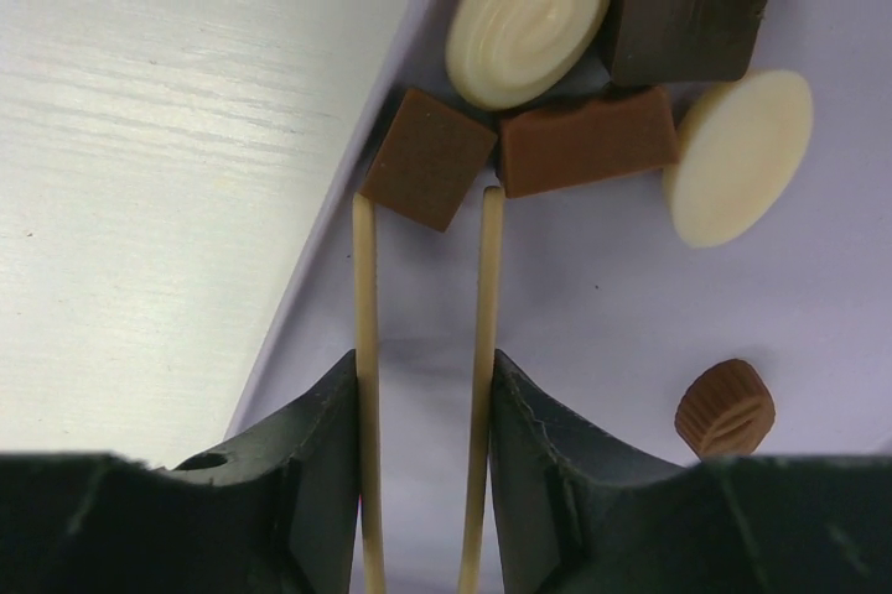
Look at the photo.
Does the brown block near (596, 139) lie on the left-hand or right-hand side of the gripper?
Right.
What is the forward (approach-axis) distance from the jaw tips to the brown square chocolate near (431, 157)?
1.3 cm.
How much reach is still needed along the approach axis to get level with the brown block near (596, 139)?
1.2 cm.
